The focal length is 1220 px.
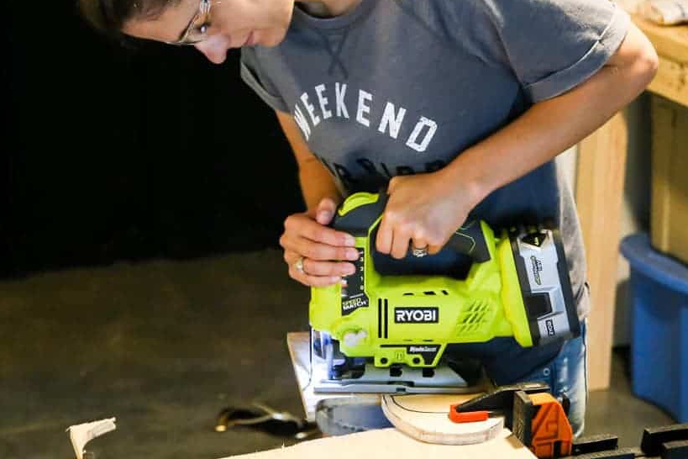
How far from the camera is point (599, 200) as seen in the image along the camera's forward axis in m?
2.85

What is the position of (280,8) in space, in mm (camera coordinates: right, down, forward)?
(-64, -222, 1234)

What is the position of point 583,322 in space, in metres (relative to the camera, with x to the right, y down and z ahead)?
(0.29, 0.11, 1.46)

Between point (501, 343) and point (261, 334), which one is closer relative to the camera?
point (501, 343)

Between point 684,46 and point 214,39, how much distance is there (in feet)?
4.98

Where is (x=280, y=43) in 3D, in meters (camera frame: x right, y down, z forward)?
(-0.07, -0.20, 1.32)

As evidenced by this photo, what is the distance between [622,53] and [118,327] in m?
2.34

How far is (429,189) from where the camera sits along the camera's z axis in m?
1.30

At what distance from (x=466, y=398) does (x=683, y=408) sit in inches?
62.1

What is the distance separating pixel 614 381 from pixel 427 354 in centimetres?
177

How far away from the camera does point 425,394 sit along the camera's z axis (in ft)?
4.44

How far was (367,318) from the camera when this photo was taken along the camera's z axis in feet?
4.39

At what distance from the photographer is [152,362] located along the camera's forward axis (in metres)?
3.17

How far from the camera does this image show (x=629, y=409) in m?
2.88

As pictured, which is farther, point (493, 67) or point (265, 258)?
point (265, 258)

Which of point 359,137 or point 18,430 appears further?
point 18,430

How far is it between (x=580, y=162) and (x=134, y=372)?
123cm

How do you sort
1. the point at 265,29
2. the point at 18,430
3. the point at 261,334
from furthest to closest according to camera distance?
1. the point at 261,334
2. the point at 18,430
3. the point at 265,29

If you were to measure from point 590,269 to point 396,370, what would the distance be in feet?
5.20

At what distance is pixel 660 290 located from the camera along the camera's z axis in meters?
2.81

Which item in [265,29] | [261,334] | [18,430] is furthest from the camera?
[261,334]

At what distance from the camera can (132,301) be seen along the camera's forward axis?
11.7ft

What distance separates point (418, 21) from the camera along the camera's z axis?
4.17ft
